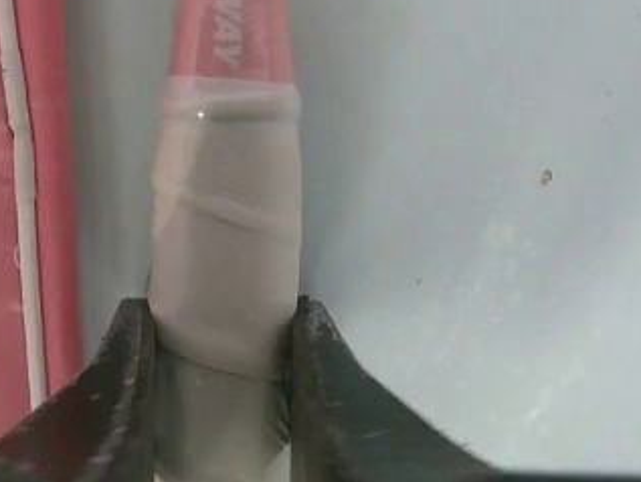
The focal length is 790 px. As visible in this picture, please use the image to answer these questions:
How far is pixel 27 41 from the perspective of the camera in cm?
13.3

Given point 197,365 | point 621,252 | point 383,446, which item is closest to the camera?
point 383,446

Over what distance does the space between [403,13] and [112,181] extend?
0.063 meters

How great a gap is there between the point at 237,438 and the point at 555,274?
0.067 meters

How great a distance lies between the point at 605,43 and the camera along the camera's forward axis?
0.485ft

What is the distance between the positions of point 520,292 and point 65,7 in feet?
0.333

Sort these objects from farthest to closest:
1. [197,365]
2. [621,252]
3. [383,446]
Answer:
[621,252], [197,365], [383,446]

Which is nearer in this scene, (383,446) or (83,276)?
(383,446)

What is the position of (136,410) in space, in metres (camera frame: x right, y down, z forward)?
(-0.022, 0.020, 0.094)

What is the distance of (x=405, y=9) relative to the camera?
0.480 feet

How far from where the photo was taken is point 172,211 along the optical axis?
5.11 inches

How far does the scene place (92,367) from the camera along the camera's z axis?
0.107m

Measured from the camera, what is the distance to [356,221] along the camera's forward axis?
15.3 centimetres

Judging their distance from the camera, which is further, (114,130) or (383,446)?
(114,130)

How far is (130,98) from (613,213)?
0.305 feet

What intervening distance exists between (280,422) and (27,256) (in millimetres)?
54

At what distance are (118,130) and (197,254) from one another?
0.034 m

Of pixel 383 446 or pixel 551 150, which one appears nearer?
pixel 383 446

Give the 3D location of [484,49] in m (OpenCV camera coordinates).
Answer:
(0.030, -0.035, 0.148)

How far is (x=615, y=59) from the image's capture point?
148mm

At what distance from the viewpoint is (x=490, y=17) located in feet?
0.481

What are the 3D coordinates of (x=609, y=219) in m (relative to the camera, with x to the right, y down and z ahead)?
(0.053, -0.004, 0.153)

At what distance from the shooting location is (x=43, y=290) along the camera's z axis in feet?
0.459
